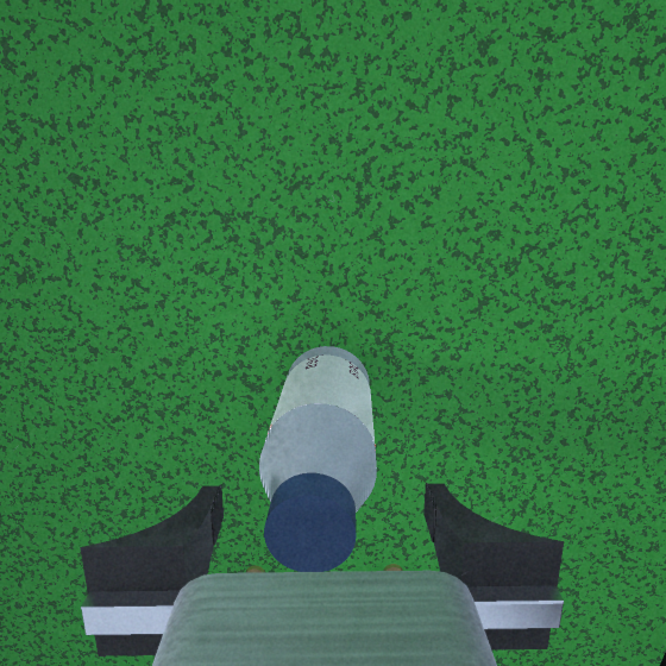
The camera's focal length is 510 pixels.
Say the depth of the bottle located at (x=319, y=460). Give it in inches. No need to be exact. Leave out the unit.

7

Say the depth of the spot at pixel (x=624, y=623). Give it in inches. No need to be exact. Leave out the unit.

13

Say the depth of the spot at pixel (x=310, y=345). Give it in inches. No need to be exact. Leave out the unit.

11

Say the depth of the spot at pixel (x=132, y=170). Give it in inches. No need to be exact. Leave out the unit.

10

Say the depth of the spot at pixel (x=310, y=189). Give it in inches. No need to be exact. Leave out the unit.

10

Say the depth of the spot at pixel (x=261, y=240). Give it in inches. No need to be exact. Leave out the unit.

10

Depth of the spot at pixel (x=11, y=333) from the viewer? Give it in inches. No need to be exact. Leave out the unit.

11

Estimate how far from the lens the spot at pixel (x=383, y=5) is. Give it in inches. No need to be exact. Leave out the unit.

9

